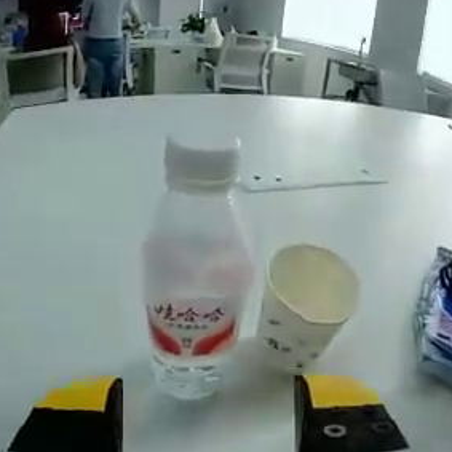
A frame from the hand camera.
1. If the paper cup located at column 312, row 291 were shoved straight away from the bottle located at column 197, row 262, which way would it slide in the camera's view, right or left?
right
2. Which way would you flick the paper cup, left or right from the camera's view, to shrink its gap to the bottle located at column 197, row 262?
left
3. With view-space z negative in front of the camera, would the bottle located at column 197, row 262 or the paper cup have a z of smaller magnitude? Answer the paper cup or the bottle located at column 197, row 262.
the bottle
